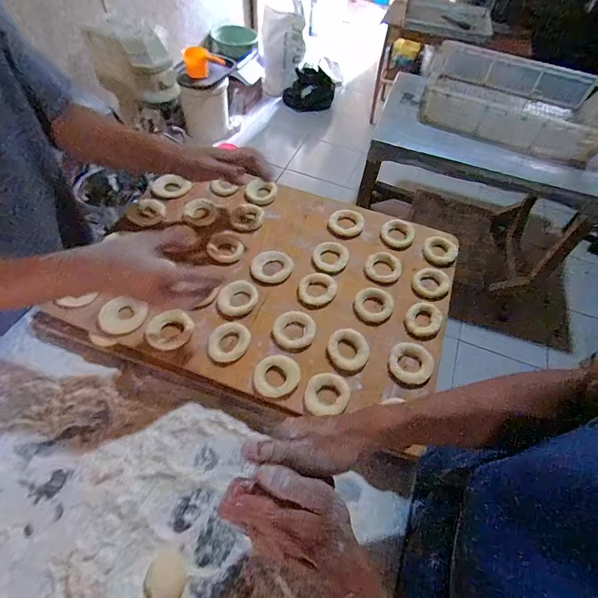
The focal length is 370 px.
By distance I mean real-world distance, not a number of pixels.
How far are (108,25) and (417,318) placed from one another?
6.334 feet

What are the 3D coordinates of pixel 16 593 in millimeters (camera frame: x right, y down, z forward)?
(-295, 308, 416)

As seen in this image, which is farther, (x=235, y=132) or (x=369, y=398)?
(x=235, y=132)

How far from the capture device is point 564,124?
1266mm

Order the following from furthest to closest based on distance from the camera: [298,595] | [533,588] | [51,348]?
[51,348], [298,595], [533,588]

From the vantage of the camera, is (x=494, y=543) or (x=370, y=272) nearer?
(x=494, y=543)

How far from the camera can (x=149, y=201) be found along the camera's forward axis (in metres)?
0.70

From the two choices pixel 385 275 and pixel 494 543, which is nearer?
pixel 494 543

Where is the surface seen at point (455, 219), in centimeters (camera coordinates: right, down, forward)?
(83.2, -42.1, 190.6)

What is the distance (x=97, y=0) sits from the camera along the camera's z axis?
1616 mm

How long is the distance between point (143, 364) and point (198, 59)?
93.20 inches

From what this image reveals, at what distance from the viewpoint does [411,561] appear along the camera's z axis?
0.35 metres

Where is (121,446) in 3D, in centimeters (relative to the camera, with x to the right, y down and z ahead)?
(-22.6, 18.8, 49.5)

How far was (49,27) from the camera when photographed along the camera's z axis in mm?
1601

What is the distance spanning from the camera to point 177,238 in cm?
65.1

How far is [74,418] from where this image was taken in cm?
52.3

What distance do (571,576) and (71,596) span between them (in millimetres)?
471

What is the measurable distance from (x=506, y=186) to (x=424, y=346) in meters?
1.06

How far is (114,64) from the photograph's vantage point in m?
1.57

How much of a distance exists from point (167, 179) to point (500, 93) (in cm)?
163.5

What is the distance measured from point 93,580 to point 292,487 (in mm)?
249

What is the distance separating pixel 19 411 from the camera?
52.3cm

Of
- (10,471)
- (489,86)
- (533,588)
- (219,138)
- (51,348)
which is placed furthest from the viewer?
(219,138)
